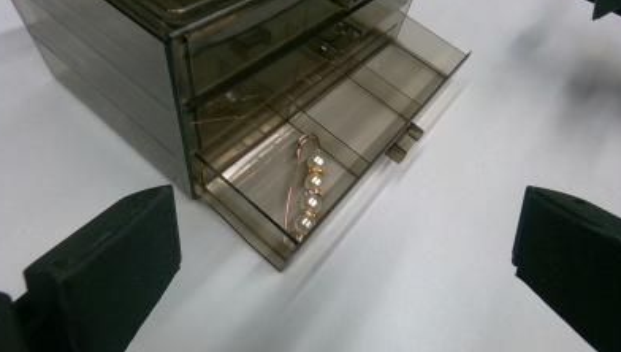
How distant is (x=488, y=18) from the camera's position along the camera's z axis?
1.217 feet

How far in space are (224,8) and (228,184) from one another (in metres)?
0.078

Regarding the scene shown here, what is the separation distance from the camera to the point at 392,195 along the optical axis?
0.729 ft

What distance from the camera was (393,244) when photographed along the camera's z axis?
0.204 meters

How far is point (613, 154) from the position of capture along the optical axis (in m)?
0.285

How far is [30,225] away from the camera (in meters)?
0.172

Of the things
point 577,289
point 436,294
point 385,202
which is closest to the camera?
point 577,289

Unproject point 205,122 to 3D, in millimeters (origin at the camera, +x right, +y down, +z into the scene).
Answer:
(-47, -24, 155)

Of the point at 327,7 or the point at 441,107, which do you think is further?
the point at 441,107

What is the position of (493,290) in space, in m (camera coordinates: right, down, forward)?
(0.107, 0.067, 0.199)

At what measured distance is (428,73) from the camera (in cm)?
29.5

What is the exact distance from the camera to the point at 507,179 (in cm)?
24.8

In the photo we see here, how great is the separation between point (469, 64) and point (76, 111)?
0.319 meters

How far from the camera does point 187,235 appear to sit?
0.184 metres

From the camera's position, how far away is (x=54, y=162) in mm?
192

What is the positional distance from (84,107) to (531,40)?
1.375 ft

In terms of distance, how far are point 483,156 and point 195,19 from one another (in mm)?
224

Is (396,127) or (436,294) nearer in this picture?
(436,294)

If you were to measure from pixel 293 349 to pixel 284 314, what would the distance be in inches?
0.65

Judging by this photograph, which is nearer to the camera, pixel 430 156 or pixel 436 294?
pixel 436 294

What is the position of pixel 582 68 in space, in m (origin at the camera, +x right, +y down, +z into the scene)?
(0.283, -0.111, 0.350)

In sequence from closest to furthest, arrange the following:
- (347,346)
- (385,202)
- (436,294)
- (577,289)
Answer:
1. (577,289)
2. (347,346)
3. (436,294)
4. (385,202)

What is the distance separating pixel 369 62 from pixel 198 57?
0.195m
